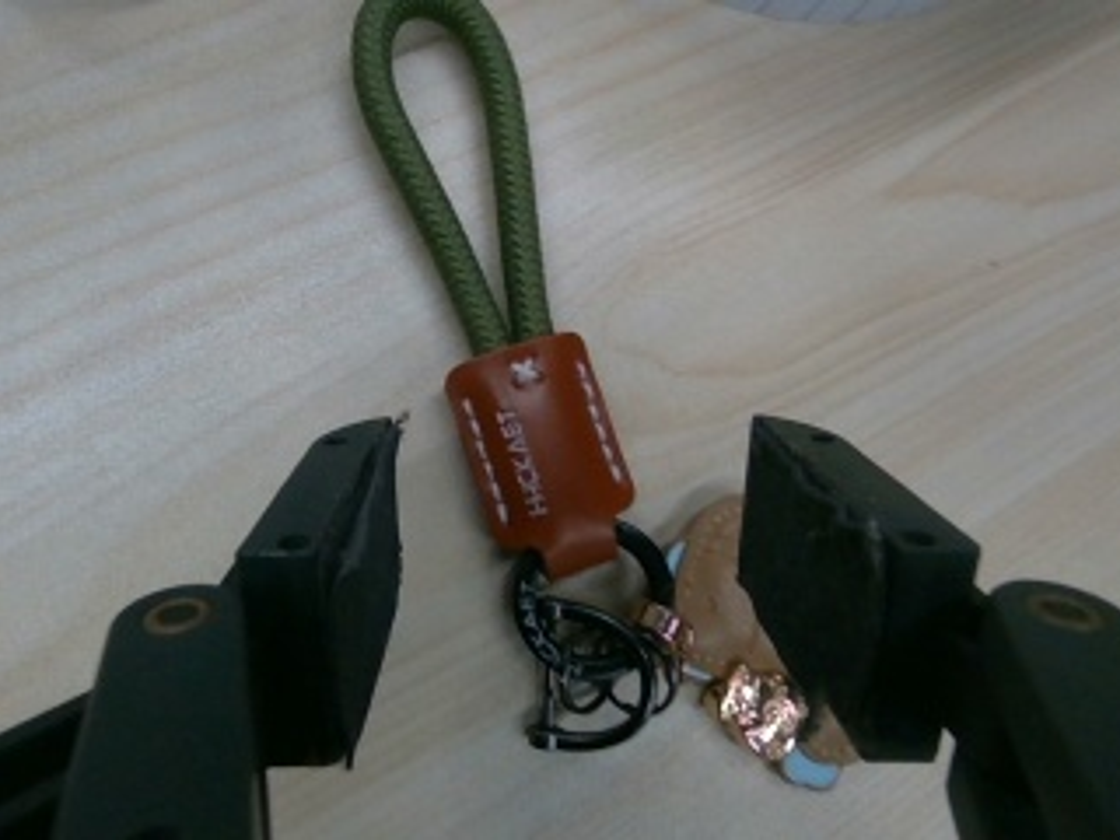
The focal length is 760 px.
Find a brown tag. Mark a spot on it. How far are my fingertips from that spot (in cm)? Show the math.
Where the fingertips would meet: at (579, 470), depth ≈ 11.4 cm
Brown tag: at (554, 481), depth ≈ 12.6 cm
Forward = object depth - fingertip depth = 12.6 - 11.4 = 1.2 cm
Right of the fingertips ≈ -0.3 cm
Down from the fingertips ≈ 0.3 cm
Straight-line distance = √(forward² + right² + down²) = √(1.2² + (-0.3)² + 0.3²) = 1.3 cm
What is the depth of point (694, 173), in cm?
14.9
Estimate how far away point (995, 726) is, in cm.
6.5
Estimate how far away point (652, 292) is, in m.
0.145
